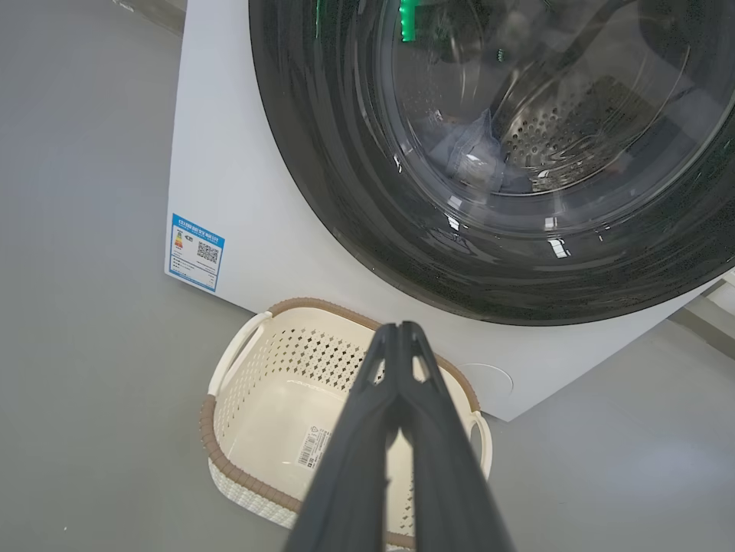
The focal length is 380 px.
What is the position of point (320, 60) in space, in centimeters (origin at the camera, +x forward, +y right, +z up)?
(29.2, -3.7, 16.8)

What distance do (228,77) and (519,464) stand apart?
25.25 inches

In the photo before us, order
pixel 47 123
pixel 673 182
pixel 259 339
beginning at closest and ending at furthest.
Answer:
pixel 673 182, pixel 259 339, pixel 47 123

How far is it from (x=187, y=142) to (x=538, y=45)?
0.345 metres

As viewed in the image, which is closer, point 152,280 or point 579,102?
point 579,102

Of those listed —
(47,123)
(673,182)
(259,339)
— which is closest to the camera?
(673,182)

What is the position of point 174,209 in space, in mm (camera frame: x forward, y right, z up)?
(460, -225, 78)

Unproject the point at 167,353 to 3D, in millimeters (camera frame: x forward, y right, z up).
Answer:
(491, -246, -95)

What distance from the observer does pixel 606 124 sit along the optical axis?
0.311m

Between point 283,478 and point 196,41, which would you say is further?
point 283,478

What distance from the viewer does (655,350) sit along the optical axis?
38.49 inches

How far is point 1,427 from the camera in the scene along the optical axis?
38.0cm

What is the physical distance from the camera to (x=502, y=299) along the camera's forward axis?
1.230 ft

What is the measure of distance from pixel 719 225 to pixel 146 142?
0.797m

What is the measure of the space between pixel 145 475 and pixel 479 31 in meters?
0.526

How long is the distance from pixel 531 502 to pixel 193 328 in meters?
0.546

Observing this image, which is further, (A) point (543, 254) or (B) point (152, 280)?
(B) point (152, 280)

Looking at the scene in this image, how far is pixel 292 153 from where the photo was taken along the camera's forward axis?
1.117ft

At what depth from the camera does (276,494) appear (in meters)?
0.314

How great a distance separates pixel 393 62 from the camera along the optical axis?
314 mm

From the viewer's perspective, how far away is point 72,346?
1.487 feet

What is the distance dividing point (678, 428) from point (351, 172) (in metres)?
0.982

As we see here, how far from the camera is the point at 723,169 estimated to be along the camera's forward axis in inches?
10.31
